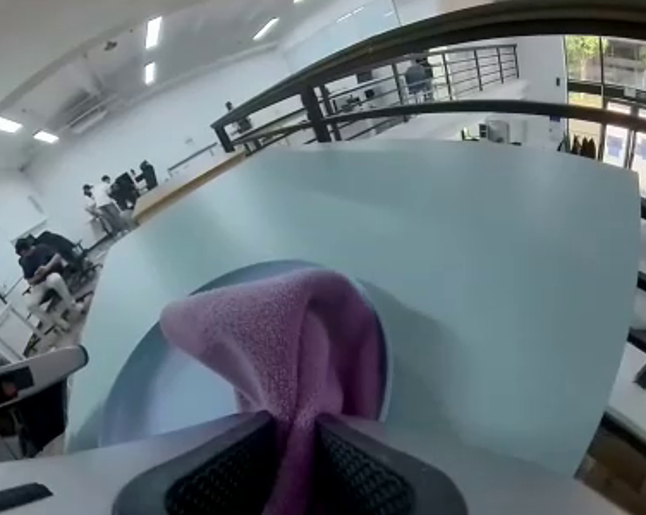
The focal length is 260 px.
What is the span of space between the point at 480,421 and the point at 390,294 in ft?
0.427

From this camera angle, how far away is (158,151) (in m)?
5.518

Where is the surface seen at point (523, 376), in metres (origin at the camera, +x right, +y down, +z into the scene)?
(0.133, 0.074, 0.139)

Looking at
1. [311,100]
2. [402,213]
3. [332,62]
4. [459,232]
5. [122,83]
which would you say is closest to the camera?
[459,232]

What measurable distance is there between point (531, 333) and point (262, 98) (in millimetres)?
1586

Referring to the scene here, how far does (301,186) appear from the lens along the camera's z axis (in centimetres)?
56.5

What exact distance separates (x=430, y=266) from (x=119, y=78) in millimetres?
7689

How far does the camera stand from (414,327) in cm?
20.0

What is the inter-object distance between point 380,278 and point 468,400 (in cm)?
14.1

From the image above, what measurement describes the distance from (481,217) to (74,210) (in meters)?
7.427

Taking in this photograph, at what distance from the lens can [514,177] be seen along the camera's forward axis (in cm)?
33.3

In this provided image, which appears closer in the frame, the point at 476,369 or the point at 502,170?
the point at 476,369

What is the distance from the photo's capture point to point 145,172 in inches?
168.22

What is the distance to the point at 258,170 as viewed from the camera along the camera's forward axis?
2.817ft

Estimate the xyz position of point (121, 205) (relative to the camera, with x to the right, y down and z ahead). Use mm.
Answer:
(-4444, -1283, 4803)

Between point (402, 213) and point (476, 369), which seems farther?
point (402, 213)

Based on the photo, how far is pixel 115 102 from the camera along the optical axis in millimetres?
4668

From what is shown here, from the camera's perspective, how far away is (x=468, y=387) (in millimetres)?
148

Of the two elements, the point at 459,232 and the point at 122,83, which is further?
the point at 122,83

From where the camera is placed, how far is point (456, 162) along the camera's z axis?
0.426 meters

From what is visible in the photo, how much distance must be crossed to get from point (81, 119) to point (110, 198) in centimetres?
225.5

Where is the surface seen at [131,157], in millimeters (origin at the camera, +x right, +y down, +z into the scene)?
(-4537, -2563, 5186)

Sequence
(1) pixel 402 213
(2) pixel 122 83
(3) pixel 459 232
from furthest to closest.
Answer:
1. (2) pixel 122 83
2. (1) pixel 402 213
3. (3) pixel 459 232
